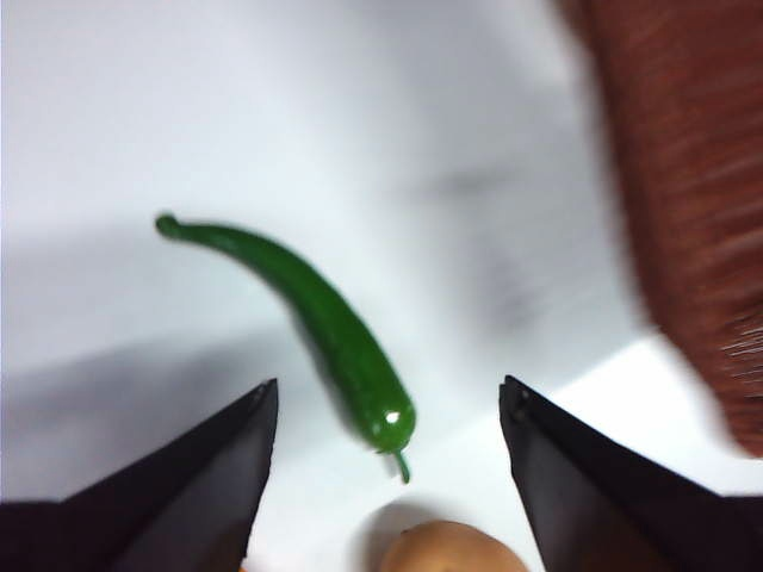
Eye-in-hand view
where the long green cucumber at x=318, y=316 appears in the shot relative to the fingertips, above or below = above
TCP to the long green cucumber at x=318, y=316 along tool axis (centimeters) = 14
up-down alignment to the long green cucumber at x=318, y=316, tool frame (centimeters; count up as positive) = -4
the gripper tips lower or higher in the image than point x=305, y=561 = higher
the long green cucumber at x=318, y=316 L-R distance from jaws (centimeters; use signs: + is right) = -4
